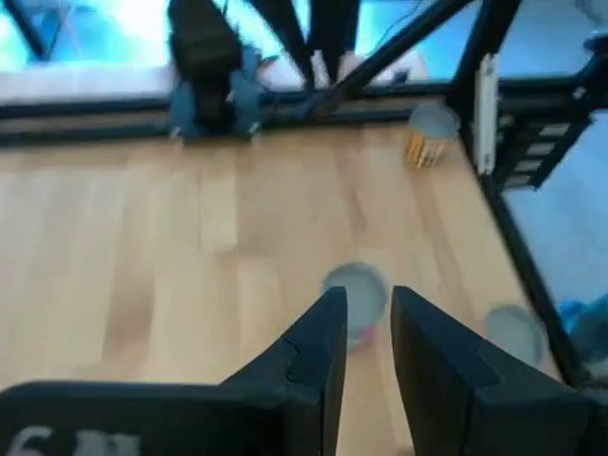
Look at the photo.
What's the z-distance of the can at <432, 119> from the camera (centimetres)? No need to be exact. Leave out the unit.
56

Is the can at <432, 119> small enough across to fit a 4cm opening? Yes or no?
No

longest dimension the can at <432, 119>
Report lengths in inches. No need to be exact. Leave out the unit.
4

